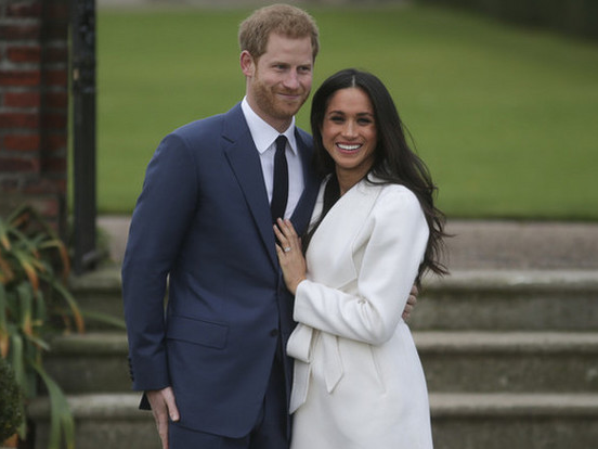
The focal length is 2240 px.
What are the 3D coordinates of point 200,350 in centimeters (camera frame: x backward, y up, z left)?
(-665, -38, 29)

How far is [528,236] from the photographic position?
47.2ft

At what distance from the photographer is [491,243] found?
13916 mm

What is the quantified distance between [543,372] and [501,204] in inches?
244

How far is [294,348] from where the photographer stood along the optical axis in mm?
6695

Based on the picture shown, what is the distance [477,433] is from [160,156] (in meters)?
4.16

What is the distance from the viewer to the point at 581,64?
36913mm

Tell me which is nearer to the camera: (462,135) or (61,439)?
(61,439)

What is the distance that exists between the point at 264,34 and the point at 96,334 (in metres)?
4.69

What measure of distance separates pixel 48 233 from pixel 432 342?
2004 mm

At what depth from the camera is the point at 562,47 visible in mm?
41350

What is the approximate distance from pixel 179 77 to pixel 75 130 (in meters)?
20.9

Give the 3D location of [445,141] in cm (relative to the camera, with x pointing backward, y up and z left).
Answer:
(-2293, 85, -151)

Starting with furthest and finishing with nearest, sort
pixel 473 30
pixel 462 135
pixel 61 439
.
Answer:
1. pixel 473 30
2. pixel 462 135
3. pixel 61 439

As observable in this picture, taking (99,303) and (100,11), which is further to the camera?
(100,11)

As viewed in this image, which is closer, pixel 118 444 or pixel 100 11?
pixel 118 444

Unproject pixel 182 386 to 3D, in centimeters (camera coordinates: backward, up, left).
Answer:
(-665, -48, 35)

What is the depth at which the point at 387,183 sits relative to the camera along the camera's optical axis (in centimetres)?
664

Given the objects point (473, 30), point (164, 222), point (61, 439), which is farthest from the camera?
point (473, 30)

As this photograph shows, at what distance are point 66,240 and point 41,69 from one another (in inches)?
35.8

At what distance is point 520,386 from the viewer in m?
10.8

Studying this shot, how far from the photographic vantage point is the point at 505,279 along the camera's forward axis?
11.2 metres

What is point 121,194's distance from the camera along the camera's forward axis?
673 inches
